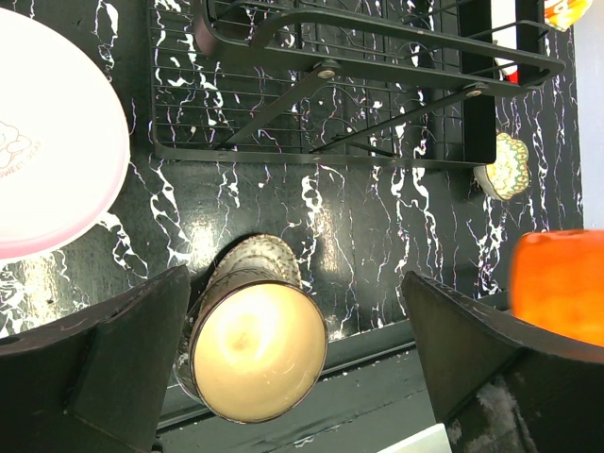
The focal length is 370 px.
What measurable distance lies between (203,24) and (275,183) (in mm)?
277

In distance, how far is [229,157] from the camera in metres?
0.34

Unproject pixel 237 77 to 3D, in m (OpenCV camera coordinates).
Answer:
(-0.071, -0.164, 0.394)

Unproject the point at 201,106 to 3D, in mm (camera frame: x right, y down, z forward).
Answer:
(-105, -128, 378)

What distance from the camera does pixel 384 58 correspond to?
0.48m

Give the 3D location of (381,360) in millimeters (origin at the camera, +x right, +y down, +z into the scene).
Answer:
(103, 171, 484)

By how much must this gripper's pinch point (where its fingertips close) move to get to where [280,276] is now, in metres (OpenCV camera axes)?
(-0.022, 0.031, 0.248)

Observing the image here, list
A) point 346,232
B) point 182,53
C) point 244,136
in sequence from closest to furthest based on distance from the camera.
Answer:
point 244,136 → point 182,53 → point 346,232

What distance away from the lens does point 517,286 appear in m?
0.27

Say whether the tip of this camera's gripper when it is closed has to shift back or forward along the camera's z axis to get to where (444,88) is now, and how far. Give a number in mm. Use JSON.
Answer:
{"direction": "forward", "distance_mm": 56}

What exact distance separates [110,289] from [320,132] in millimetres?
281

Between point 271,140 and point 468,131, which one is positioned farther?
point 468,131

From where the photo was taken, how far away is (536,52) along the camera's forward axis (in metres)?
0.22

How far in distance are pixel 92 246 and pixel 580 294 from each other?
39.1 centimetres

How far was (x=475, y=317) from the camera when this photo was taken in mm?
94

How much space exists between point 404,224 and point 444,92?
0.20m

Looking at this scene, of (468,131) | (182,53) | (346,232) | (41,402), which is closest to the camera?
(41,402)

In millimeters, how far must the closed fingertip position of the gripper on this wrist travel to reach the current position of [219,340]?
242

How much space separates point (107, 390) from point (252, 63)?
0.13 meters

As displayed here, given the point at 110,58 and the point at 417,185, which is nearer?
the point at 110,58

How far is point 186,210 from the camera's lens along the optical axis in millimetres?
374

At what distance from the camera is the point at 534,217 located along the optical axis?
24.39 inches

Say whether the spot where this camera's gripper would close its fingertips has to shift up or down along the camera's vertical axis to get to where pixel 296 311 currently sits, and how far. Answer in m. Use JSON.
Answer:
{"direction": "down", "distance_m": 0.062}

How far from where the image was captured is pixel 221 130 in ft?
1.27

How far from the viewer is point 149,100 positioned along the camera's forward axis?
357mm

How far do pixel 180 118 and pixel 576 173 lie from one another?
695 mm
